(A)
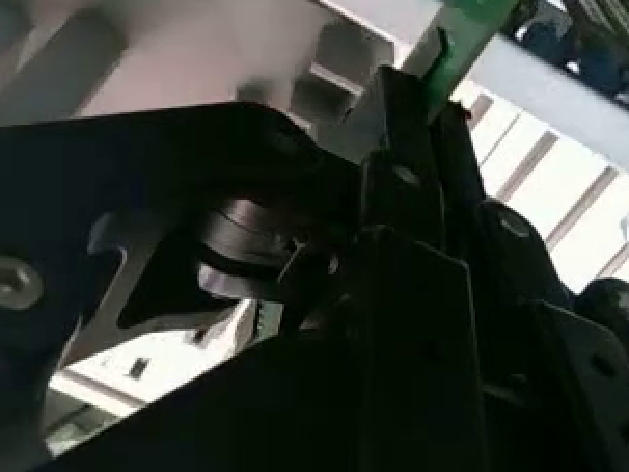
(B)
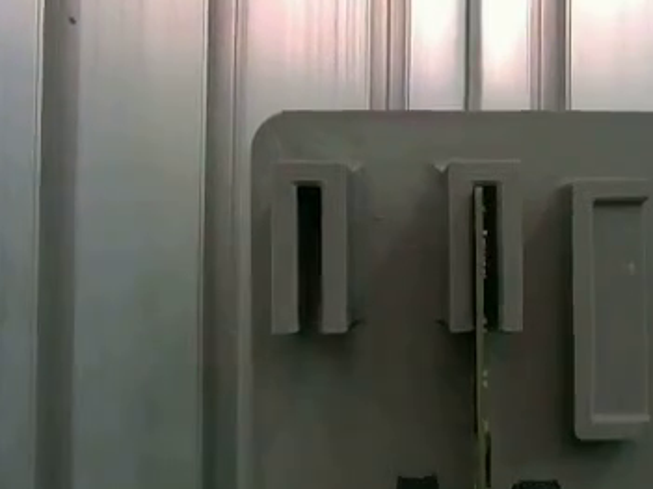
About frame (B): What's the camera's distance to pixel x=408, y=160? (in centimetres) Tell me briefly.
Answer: About 17.1 centimetres from the camera.
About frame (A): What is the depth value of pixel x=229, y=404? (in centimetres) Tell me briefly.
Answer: Its depth is about 7.9 centimetres.
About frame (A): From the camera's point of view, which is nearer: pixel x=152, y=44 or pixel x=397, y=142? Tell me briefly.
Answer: Pixel x=397, y=142 is nearer.
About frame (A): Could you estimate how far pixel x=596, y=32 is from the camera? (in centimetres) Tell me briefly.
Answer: Estimated at 24.9 centimetres.
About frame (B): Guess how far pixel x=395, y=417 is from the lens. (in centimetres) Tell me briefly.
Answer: 17.2 centimetres.
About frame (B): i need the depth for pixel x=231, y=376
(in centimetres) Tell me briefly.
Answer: Its depth is about 18.3 centimetres.
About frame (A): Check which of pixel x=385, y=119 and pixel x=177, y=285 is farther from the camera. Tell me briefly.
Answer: Pixel x=385, y=119 is the farther one.
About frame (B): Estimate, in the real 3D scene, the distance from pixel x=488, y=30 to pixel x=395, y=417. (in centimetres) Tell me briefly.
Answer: It's about 9.6 centimetres.
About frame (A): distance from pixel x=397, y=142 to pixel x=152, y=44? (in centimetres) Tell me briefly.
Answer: The distance is about 28.7 centimetres.
